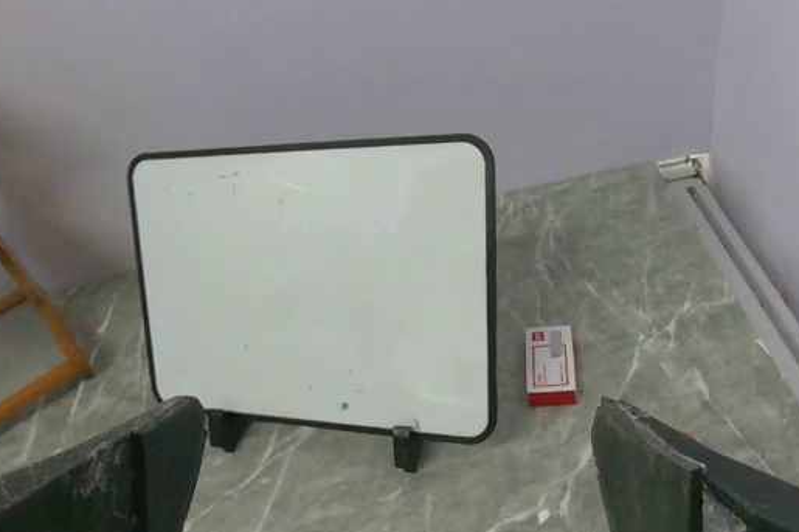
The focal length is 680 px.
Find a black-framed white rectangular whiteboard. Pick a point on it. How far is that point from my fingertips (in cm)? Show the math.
Where the fingertips would meet: pixel (397, 413), depth ≈ 14.9 cm
Black-framed white rectangular whiteboard: pixel (317, 273), depth ≈ 49.0 cm
Forward = object depth − fingertip depth = 49.0 − 14.9 = 34.1 cm
Right of the fingertips ≈ -7.1 cm
Down from the fingertips ≈ -5.9 cm
Total distance = √(forward² + right² + down²) = √(34.1² + (-7.1)² + (-5.9)²) = 35.3 cm
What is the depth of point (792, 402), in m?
0.480
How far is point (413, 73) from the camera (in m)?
0.640
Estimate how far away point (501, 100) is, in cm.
66.3
